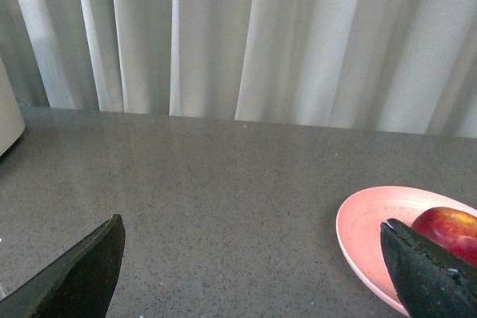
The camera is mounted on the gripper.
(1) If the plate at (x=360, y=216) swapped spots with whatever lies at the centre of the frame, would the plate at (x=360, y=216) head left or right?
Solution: left
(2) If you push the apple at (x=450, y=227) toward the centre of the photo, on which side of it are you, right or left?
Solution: right
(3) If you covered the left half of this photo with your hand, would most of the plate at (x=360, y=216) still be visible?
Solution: yes
